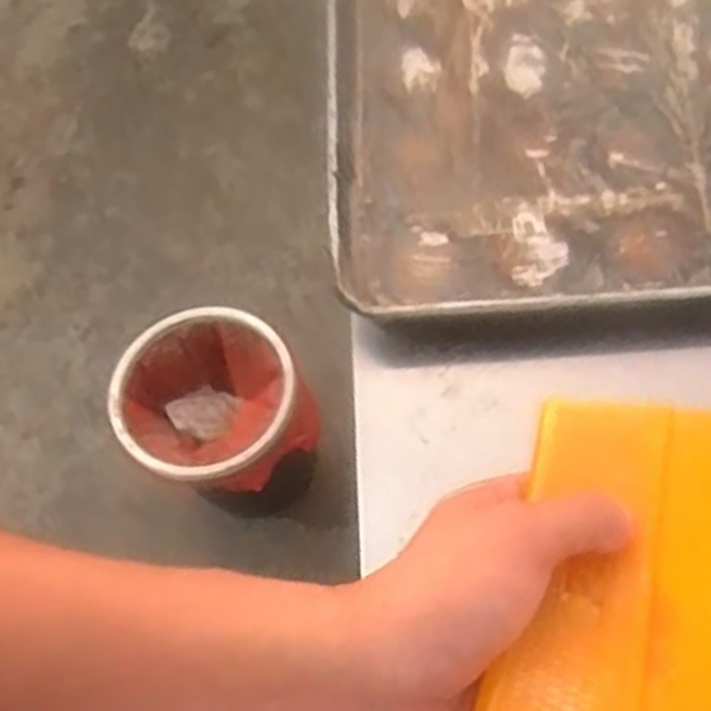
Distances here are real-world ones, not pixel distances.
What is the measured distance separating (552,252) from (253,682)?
1.741 ft

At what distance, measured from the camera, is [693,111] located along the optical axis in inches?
31.93

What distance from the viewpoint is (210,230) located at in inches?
72.40

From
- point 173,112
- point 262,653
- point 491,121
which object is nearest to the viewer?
point 262,653

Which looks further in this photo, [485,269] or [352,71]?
[352,71]

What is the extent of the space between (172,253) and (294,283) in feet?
0.78

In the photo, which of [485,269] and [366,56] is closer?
[485,269]

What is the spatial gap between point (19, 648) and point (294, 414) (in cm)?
103.0

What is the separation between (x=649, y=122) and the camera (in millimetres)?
812

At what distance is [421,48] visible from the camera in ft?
2.91

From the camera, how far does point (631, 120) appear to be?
81.7 centimetres

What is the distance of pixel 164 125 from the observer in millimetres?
1989

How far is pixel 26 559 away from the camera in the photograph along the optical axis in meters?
0.35

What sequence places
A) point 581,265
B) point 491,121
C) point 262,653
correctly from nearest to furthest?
point 262,653 → point 581,265 → point 491,121

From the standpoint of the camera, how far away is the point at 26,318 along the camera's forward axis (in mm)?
1829

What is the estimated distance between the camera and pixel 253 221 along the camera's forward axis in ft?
5.99

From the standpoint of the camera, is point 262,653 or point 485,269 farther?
point 485,269

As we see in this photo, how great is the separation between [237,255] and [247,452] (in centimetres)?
56.7

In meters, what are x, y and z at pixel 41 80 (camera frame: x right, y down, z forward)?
(-0.610, -0.535, 2.107)

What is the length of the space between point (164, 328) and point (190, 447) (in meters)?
0.17

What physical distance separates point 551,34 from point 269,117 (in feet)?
3.68

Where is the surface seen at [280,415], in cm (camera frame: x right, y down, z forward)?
(-9.8, 8.4, 134.1)

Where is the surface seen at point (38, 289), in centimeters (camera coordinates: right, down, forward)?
(-55.5, -10.9, 184.9)
